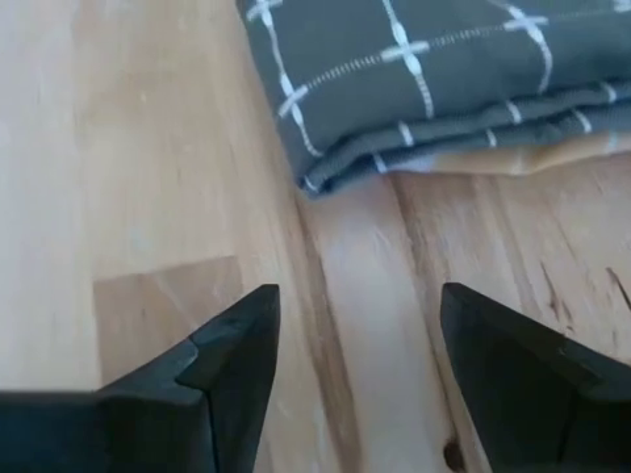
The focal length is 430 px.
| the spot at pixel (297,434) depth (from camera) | 11.9 centimeters |
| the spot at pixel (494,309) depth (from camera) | 8.8 centimeters |
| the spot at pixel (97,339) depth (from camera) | 12.4 centimeters |
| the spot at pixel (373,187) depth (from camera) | 13.8 centimeters |
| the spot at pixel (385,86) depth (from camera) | 10.7 centimeters |
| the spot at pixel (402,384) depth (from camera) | 12.3 centimeters |
